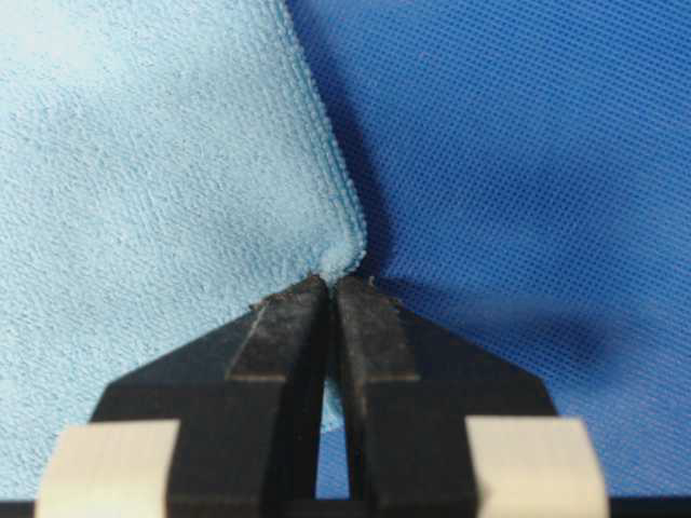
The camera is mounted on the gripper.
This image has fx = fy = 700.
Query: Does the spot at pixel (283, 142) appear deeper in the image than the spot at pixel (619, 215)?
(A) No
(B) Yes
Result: (B) Yes
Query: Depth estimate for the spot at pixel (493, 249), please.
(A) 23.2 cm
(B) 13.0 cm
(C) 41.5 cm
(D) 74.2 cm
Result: (B) 13.0 cm
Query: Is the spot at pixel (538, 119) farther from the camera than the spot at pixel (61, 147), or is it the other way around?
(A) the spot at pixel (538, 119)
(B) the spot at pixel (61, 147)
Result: (B) the spot at pixel (61, 147)
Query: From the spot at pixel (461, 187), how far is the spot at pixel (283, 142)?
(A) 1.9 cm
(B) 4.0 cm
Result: (B) 4.0 cm
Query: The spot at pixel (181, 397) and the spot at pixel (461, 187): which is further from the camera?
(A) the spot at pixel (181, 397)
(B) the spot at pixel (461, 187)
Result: (B) the spot at pixel (461, 187)
